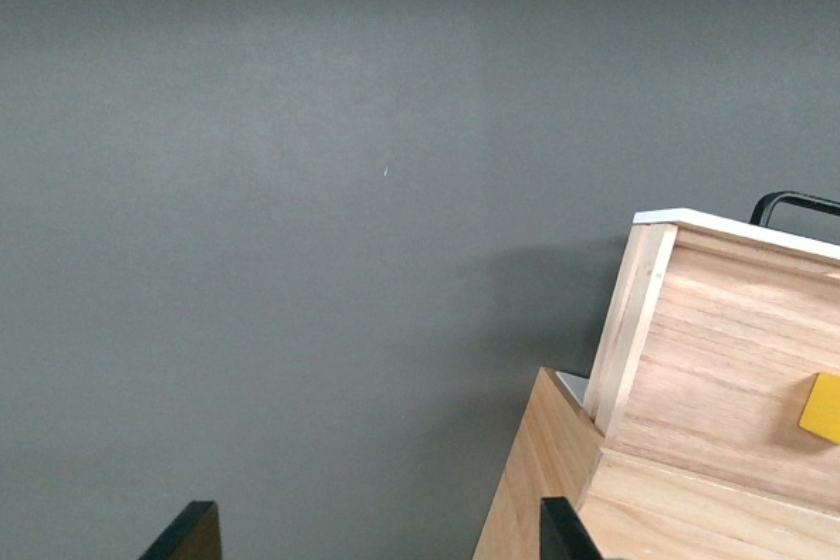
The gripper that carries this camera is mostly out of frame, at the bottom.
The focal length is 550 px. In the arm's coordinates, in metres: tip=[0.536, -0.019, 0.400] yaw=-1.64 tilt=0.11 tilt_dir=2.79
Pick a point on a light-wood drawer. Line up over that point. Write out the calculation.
Light-wood drawer: pixel (725, 393)
Spot straight below the gripper: (419, 311)
Error right in the image ≈ 0.257 m
Error up in the image ≈ -0.054 m
Image right, in the arm's axes = (cos(yaw), sin(yaw)) = (cos(-1.64), sin(-1.64)) = (-0.069, -0.998)
Image up, in the arm's axes = (-sin(yaw), cos(yaw)) = (0.998, -0.069)
Move = error right * image right + error up * image up = 0.257 * (-0.069, -0.998) + (-0.054) * (0.998, -0.069) = (-0.072, -0.253) m
Goal = tip + move = (0.536, -0.019) + (-0.072, -0.253) = (0.464, -0.272) m
Length of the move = sqrt((-0.072)^2 + (-0.253)^2) = 0.263 m
Already lined up (within 0.02 m)? 0.263 >= 0.02, so no
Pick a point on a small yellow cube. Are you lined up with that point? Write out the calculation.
Small yellow cube: pixel (835, 411)
Spot straight below the gripper: (419, 311)
Error right in the image ≈ 0.326 m
Error up in the image ≈ -0.060 m
Image right, in the arm's axes = (cos(yaw), sin(yaw)) = (cos(-1.64), sin(-1.64)) = (-0.069, -0.998)
Image up, in the arm's axes = (-sin(yaw), cos(yaw)) = (0.998, -0.069)
Move = error right * image right + error up * image up = 0.326 * (-0.069, -0.998) + (-0.060) * (0.998, -0.069) = (-0.082, -0.321) m
Goal = tip + move = (0.536, -0.019) + (-0.082, -0.321) = (0.454, -0.340) m
Length of the move = sqrt((-0.082)^2 + (-0.321)^2) = 0.331 m
Lined up (within 0.02 m)? 0.331 >= 0.02, so no
